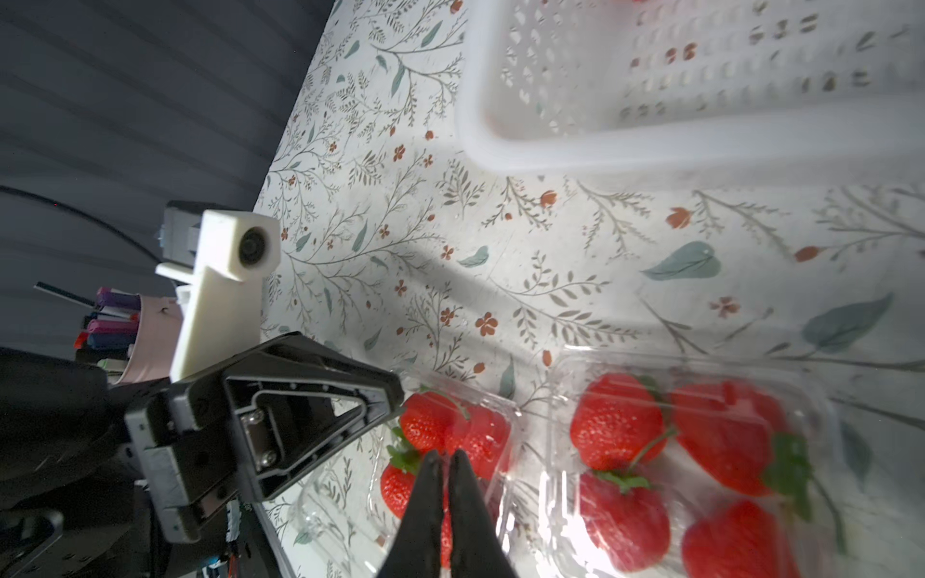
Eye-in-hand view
Before the grasp: does the strawberry at (616, 421) fit within a 2 cm grip aperture?
A: Yes
B: No
Answer: B
how far away is the strawberry at (616, 421) from the camera in this shot
A: 15 cm
B: 10 cm
Answer: A
